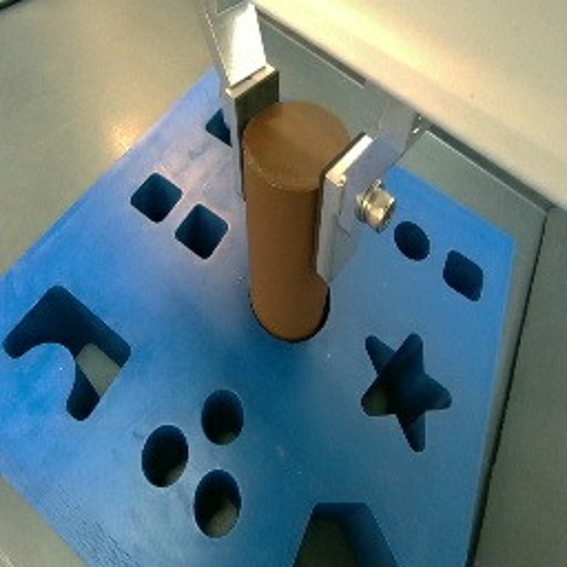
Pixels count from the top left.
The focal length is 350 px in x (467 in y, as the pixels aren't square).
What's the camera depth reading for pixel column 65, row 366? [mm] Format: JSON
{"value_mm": 154}
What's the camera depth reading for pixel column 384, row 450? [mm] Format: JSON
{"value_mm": 155}
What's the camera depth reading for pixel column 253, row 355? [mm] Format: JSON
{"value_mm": 167}
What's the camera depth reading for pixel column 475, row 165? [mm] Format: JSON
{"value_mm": 328}
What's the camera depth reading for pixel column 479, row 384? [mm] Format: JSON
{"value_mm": 174}
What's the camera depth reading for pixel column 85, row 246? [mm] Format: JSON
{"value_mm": 181}
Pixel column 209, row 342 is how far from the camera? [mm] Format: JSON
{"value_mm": 167}
